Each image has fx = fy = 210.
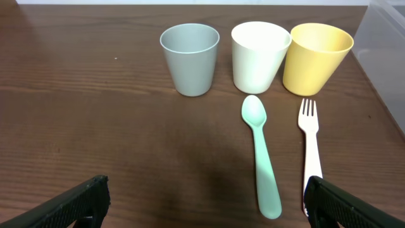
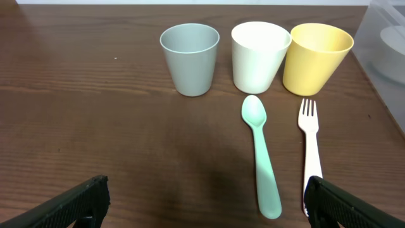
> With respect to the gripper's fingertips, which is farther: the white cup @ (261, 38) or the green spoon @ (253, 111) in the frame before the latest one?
white cup
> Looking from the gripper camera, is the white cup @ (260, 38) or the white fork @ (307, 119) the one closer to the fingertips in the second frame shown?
white fork
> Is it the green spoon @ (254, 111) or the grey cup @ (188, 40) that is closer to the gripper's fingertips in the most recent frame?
green spoon
